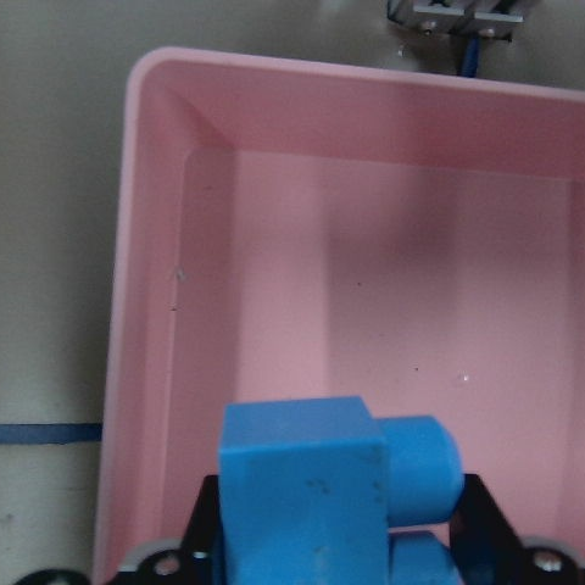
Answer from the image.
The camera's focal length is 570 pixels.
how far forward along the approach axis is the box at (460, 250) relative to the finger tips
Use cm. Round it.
15 cm.
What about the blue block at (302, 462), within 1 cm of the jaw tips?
No.
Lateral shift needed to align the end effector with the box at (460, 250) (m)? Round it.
Right by 0.07 m.
